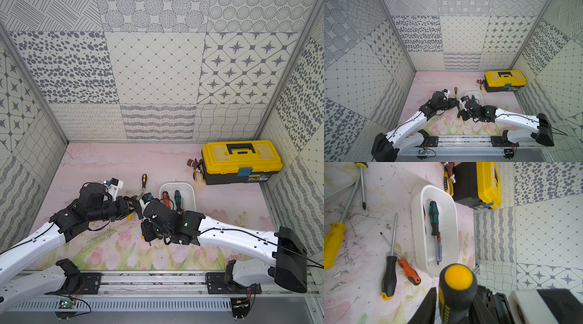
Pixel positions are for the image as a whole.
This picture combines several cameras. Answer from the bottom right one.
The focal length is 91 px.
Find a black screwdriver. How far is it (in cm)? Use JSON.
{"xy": [389, 274], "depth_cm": 19.8}
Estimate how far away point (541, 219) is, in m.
0.53
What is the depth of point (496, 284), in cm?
70.6
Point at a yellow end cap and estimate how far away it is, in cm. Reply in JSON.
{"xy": [458, 277], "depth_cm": 6.0}
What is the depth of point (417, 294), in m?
0.28
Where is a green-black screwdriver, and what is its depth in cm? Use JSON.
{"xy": [433, 218], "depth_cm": 30.0}
